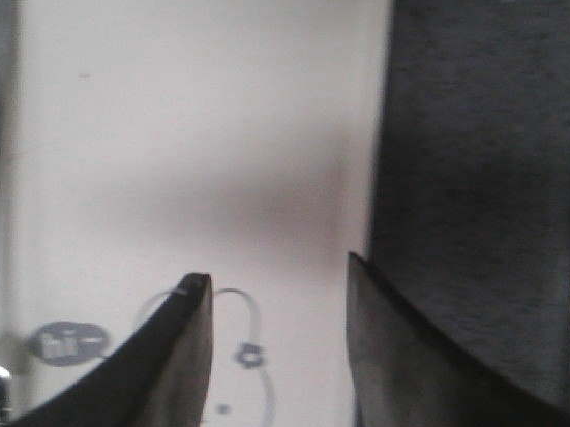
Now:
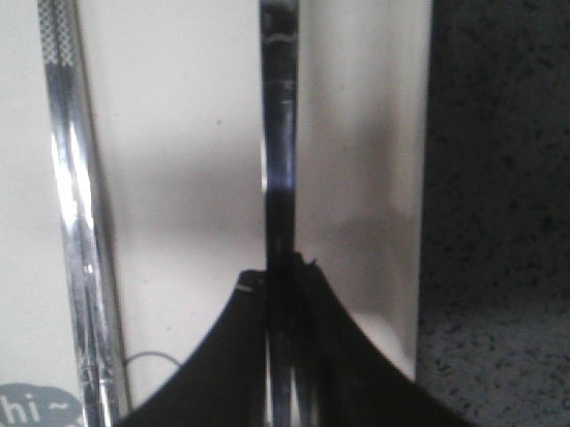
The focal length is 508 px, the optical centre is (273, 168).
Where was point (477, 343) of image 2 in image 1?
[406, 284]
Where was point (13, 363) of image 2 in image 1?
[62, 304]
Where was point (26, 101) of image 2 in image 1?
[107, 103]
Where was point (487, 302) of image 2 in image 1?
[411, 253]
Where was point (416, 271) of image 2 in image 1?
[365, 229]
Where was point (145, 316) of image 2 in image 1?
[172, 264]
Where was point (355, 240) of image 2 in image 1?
[325, 206]
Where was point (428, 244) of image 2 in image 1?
[372, 211]
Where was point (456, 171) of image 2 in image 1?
[389, 161]
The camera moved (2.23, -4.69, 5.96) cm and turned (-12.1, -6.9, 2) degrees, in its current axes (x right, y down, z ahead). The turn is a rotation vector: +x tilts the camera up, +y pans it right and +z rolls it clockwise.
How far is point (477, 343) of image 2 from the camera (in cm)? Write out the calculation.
Same point in image 1: (406, 284)
Lens distortion: small
Corrected for the turn = (406, 284) rotated by (12.1, 6.9, -2) degrees = (472, 171)
Disparity in y = 171 - 343 = -172 px
Pixels from centre = 171 - 168 = 3 px
Depth = (focal length * move down - pixels from centre * move ahead) / disparity = (508 * (-4.69) - 3 * 5.96) / (-172) = (-2382.52 - 17.88) / (-172) = -2400.4 / (-172) = 14.0 cm
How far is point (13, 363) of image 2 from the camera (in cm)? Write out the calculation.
Same point in image 1: (62, 304)
Lens distortion: small
Corrected for the turn = (62, 304) rotated by (12.1, 6.9, -2) degrees = (139, 196)
Disparity in y = 196 - 363 = -167 px
Pixels from centre = 196 - 168 = 28 px
Depth = (focal length * move down - pixels from centre * move ahead) / disparity = (508 * (-4.69) - 28 * 5.96) / (-167) = (-2382.52 - 166.88) / (-167) = -2549.4 / (-167) = 15.3 cm
